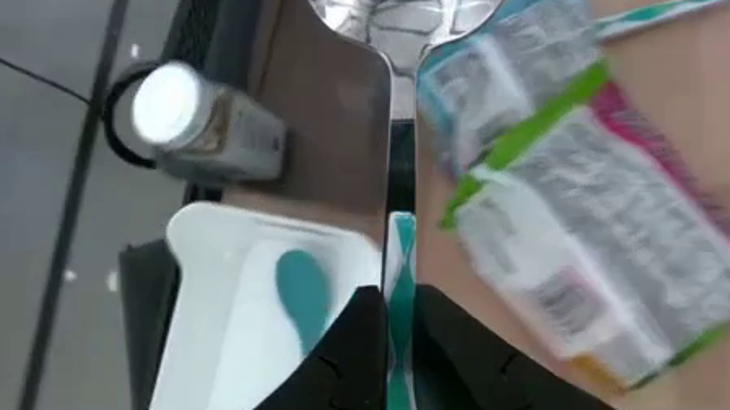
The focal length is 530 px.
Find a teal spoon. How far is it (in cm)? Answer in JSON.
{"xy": [303, 282], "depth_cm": 34.1}
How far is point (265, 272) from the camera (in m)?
0.366
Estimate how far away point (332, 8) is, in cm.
11.0
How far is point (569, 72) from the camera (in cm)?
27.4
